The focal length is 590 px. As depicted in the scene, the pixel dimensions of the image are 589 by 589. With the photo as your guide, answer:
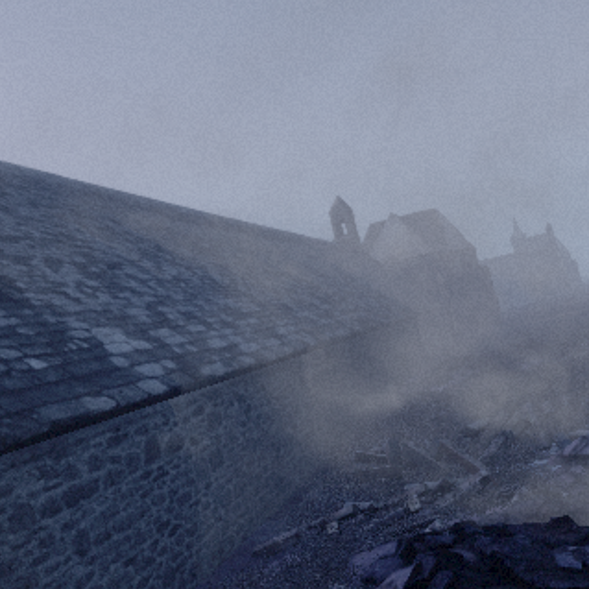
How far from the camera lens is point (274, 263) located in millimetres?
23882

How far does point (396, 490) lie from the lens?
9213mm

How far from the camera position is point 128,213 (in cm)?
1909

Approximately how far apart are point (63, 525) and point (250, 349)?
5765mm

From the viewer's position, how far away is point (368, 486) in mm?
10367

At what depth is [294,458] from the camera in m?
12.9

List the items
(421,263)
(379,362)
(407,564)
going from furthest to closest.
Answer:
(421,263) > (379,362) > (407,564)

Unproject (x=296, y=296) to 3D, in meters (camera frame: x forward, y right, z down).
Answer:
(19.41, 0.20, 0.09)

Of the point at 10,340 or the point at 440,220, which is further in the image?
the point at 440,220

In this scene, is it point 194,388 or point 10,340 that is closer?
point 10,340

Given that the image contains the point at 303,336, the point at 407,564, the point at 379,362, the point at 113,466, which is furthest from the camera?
the point at 379,362

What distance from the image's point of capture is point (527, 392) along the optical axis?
1465 cm

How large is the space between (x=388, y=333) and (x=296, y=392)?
11.2 meters

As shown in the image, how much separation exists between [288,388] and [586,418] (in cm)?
650

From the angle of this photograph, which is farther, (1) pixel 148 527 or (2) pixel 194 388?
(2) pixel 194 388

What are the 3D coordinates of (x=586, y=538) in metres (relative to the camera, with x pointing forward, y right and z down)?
(6.35, 3.40, 2.85)

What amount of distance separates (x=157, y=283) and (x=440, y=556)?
9178 millimetres

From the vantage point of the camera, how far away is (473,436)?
1169cm

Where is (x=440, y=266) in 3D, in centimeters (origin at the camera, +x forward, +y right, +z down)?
(5379, 1387, -252)

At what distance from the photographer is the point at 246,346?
40.9ft

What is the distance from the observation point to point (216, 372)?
34.1 ft

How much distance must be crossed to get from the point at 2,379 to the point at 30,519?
5.36ft

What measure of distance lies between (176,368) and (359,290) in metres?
19.0
